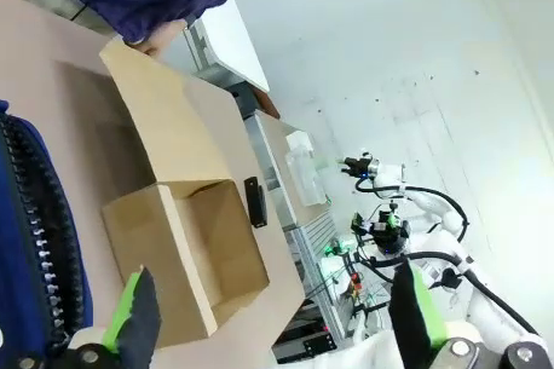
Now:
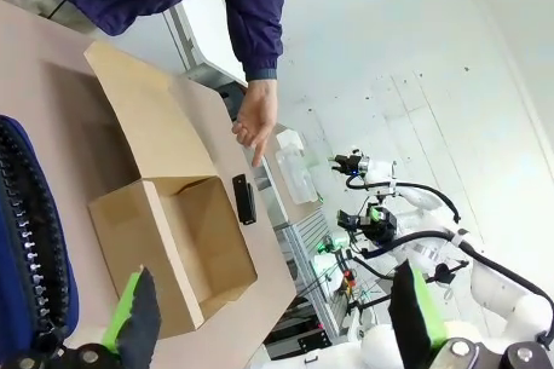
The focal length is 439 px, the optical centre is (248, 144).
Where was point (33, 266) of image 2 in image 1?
[47, 276]
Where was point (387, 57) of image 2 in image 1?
[398, 60]
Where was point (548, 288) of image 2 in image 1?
[553, 295]
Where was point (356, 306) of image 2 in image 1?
[362, 309]
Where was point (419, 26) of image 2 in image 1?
[430, 29]
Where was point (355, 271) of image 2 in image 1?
[361, 274]
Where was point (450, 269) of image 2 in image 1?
[457, 274]
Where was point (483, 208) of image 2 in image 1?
[491, 213]
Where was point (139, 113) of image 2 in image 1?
[154, 115]
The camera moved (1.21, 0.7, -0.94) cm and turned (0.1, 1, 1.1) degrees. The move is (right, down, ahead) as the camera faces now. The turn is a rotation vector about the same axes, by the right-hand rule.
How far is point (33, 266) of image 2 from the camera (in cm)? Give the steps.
In image 1: (47, 276)
Lens distortion: too large to triangulate
Estimated depth ≈ 27.3 cm
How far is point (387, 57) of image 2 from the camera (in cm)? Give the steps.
In image 1: (398, 60)
Lens distortion: too large to triangulate
Estimated depth ≈ 337.4 cm
